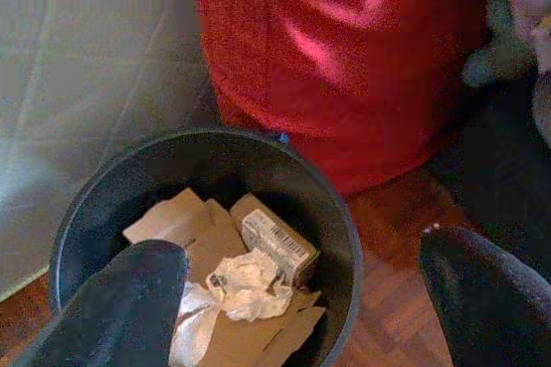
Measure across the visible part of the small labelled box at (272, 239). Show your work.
Physical size ≈ 12.8 cm
Opposite edges: (235, 204), (306, 271)
Size in the image = √((306 - 235)² + (271 - 204)²) = 98 px
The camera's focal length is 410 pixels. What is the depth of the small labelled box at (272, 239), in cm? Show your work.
Distance from the camera = focal length × physical size / size in the image = 410 × 12.8 / 98 = 53.6 cm
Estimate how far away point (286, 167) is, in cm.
43.9
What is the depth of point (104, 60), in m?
0.39
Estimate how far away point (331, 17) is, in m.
0.30
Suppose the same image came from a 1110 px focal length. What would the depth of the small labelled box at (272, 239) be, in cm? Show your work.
Distance from the camera = focal length × physical size / size in the image = 1110 × 12.8 / 98 = 145.0 cm
